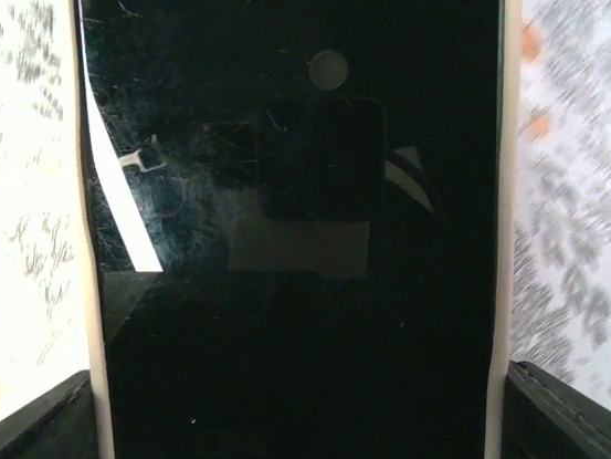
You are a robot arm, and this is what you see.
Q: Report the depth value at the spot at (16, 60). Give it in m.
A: About 0.183 metres.
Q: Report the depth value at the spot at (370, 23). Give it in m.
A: About 0.075 metres.
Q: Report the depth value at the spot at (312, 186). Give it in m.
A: About 0.077 metres.
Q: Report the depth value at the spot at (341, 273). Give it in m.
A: About 0.079 metres.
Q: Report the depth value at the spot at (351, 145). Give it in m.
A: About 0.077 metres.
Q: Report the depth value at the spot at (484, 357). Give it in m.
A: About 0.083 metres.
